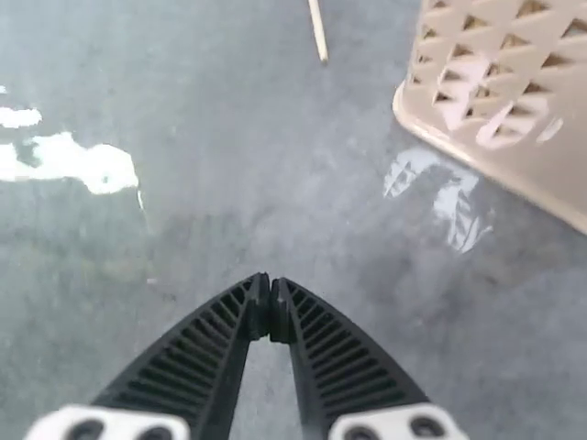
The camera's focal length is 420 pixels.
1. Which is closest to the camera between point (547, 143) and point (176, 303)?
point (547, 143)
2. What's the camera depth reading for the basket located at (514, 92)?
6.5 inches
3. Depth of point (315, 181) from the viewer?
8.9 inches
4. Between point (171, 14) and point (475, 423), what's closest to the camera?
point (475, 423)
